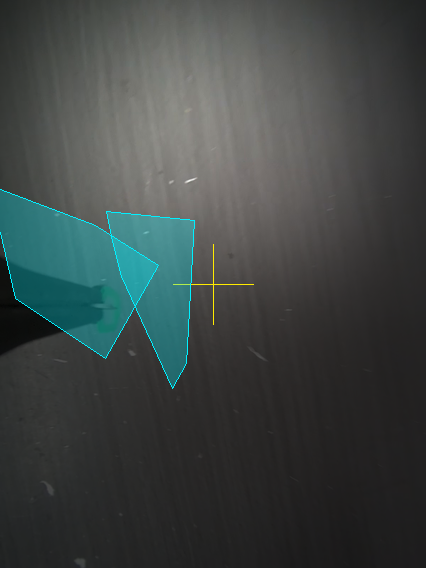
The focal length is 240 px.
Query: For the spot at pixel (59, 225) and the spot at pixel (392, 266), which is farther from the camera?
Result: The spot at pixel (392, 266).
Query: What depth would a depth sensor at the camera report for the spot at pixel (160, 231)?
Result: 0.237 m.
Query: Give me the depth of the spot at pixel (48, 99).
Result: 0.233 m.
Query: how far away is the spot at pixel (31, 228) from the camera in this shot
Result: 0.221 m.
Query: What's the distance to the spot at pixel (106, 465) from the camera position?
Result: 0.211 m.
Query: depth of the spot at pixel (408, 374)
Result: 0.267 m.
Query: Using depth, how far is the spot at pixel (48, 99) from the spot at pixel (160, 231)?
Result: 0.146 m.
